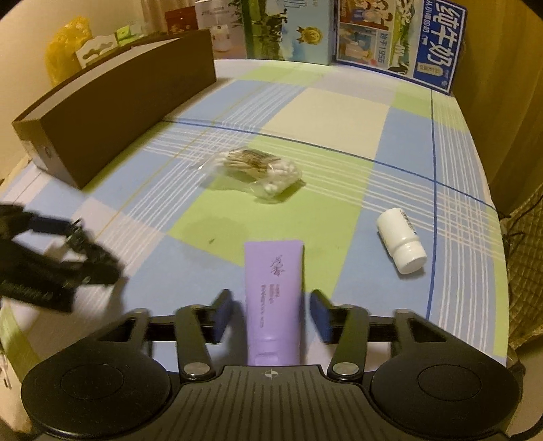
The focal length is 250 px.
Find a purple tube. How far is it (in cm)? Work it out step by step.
Pixel: (273, 291)
Endpoints: (246, 303), (300, 303)
Size in pixels = 300 - 246 = 54 px
Real size: about 3.0 cm
Depth = focal length * real size / size in pixels = 250 * 3.0 / 54 = 13.9 cm
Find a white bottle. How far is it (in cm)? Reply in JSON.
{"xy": [402, 237], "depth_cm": 16.6}
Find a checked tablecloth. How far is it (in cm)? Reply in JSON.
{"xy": [322, 112], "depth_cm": 32.5}
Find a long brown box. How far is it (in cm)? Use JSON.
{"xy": [118, 101], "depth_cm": 26.2}
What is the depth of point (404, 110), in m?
0.331
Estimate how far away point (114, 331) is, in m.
0.070
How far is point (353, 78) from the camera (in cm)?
41.1
